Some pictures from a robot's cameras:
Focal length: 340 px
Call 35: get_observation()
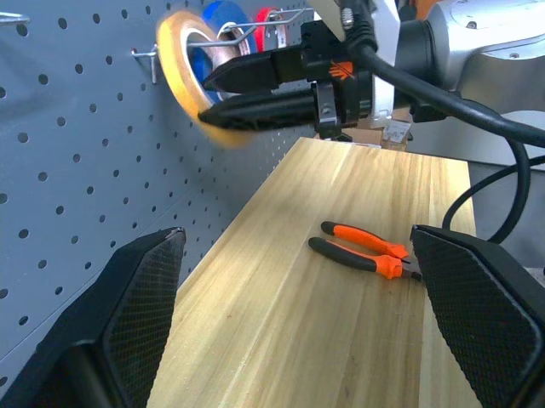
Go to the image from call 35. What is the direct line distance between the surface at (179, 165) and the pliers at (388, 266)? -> 226 mm
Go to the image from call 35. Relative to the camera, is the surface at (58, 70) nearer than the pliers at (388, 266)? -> yes
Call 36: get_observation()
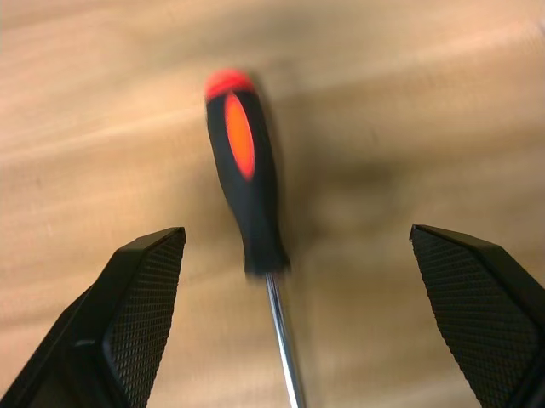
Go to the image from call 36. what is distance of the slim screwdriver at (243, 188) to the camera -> 140 mm
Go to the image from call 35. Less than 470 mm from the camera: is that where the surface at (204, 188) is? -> yes
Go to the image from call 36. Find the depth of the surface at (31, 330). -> 154 mm
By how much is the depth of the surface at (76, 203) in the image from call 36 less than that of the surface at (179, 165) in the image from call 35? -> 139 mm
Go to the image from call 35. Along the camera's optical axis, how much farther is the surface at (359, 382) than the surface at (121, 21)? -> 42 mm
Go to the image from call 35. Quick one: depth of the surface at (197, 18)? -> 270 mm
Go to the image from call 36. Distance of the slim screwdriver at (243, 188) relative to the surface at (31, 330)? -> 120 mm
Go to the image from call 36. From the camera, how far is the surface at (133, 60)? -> 178 mm
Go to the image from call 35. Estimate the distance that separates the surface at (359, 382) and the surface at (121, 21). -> 311 mm
